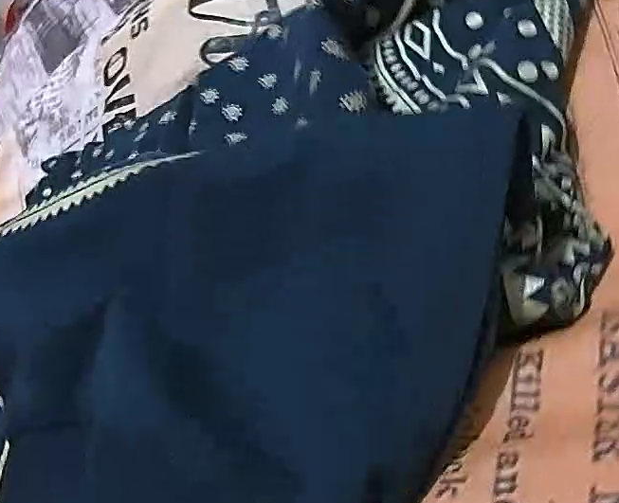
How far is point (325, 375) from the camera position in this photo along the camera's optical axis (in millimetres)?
139

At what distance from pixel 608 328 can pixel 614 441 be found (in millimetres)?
39

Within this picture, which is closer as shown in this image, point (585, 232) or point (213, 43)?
point (585, 232)

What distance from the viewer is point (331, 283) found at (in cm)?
15.2

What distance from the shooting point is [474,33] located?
0.260 m

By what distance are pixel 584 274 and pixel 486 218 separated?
0.048m

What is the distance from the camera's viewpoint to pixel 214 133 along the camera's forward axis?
29.2 centimetres

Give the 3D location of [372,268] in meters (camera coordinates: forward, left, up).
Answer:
(0.151, -0.016, -0.004)

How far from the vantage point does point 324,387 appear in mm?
138

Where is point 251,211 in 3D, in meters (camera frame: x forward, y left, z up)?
(0.171, 0.017, 0.012)

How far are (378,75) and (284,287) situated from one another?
0.161 meters

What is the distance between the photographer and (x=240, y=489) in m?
0.131

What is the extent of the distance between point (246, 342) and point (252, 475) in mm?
35

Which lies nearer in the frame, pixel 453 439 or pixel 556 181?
pixel 453 439

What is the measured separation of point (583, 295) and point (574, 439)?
2.29 inches

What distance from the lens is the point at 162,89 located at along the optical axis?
1.367 ft

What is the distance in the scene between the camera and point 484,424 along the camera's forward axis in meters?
0.132

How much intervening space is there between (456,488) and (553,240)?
9.3cm

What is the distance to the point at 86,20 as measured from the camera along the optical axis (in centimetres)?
63.3

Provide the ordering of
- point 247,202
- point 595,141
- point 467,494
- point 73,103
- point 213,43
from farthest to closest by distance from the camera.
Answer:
1. point 73,103
2. point 213,43
3. point 595,141
4. point 247,202
5. point 467,494

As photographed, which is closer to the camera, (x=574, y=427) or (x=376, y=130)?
(x=574, y=427)

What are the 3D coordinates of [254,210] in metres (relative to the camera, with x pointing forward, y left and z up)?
(0.171, 0.016, 0.012)

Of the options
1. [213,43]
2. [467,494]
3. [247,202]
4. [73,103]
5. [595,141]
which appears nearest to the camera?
[467,494]
